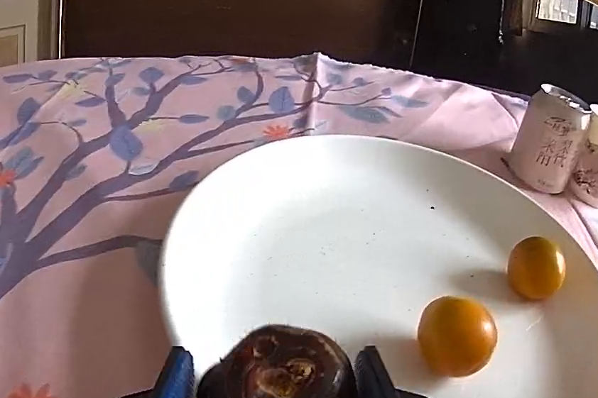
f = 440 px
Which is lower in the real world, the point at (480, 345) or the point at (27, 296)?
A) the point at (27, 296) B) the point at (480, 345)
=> A)
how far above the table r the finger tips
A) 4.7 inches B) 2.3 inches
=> B)
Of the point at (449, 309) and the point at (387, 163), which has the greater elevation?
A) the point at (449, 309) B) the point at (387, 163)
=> A)
